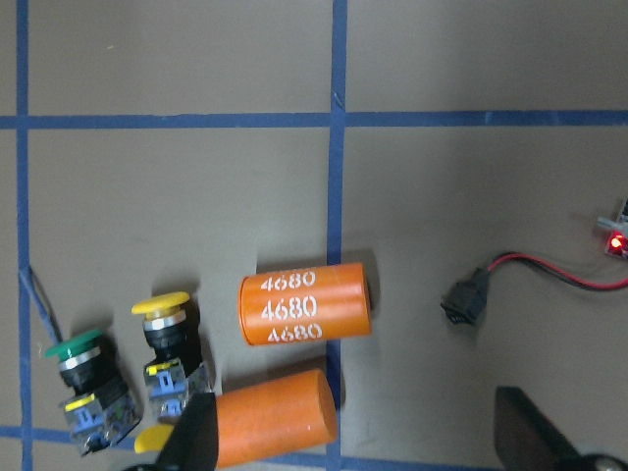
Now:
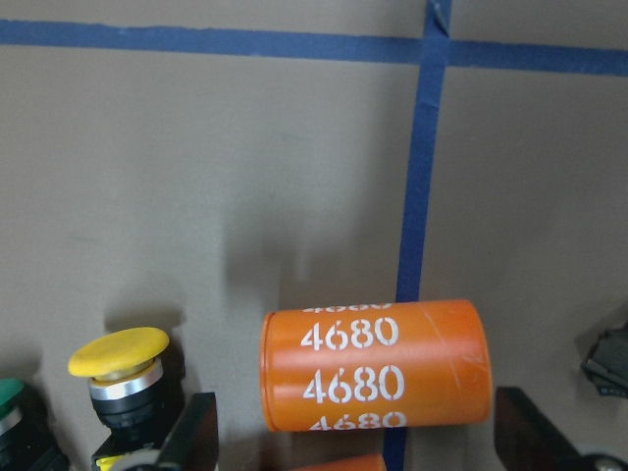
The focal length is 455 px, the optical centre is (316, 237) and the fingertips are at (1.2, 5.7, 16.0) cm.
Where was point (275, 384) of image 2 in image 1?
[246, 312]
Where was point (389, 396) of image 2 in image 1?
[308, 314]
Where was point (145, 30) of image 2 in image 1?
[176, 117]
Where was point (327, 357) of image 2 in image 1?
[274, 294]
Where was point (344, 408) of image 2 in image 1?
[285, 323]
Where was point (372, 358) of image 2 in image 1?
[299, 293]
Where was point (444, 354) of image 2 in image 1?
[340, 290]
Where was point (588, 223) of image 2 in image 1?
[438, 215]
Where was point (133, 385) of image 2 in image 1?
[168, 320]
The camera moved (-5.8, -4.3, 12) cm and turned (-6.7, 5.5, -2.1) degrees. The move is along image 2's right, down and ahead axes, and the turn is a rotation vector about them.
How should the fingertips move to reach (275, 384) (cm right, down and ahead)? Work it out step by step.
Same point in image 1: (246, 312)
Lens distortion: small
Without the rotation = (246, 312) rotated by (6.7, -5.5, 2.1) degrees = (200, 256)
Disparity in y = 256 − 384 = -128 px
Pixels from centre = 256 − 237 = 19 px
Depth = (focal length × move down − pixels from centre × move ahead) ÷ disparity = (455 × (-4.3) − 19 × 12) ÷ (-128) = (-1956.5 − 228) ÷ (-128) = -2184.5 ÷ (-128) = 17.1 cm
Right of the camera = (x − centre x) × depth ÷ focal length = (275 − 316) × 17.1 ÷ 455 = -1.5 cm
Down from the camera = (y − centre y) × depth ÷ focal length = (384 − 237) × 17.1 ÷ 455 = 5.5 cm
From the fingertips = (right, down, depth) − fingertips = (-1.5, 5.5, 17.1) − (1.2, 5.7, 16.0) = (-2.7, -0.2, 1.1) cm
Would closing now pinch that exact spot? maybe
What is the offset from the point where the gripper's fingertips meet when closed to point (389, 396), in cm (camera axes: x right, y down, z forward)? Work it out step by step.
Same point in image 1: (308, 314)
Lens distortion: small
Without the rotation = (308, 314) rotated by (6.7, -5.5, 2.1) degrees = (263, 259)
Disparity in y = 259 − 396 = -137 px
Pixels from centre = 259 − 237 = 22 px
Depth = (focal length × move down − pixels from centre × move ahead) ÷ disparity = (455 × (-4.3) − 22 × 12) ÷ (-137) = (-1956.5 − 264) ÷ (-137) = -2220.5 ÷ (-137) = 16.2 cm
Right of the camera = (x − centre x) × depth ÷ focal length = (389 − 316) × 16.2 ÷ 455 = 2.6 cm
Down from the camera = (y − centre y) × depth ÷ focal length = (396 − 237) × 16.2 ÷ 455 = 5.7 cm
From the fingertips = (right, down, depth) − fingertips = (2.6, 5.7, 16.2) − (1.2, 5.7, 16.0) = (1.4, 0.0, 0.2) cm
Would closing now pinch that exact spot? yes
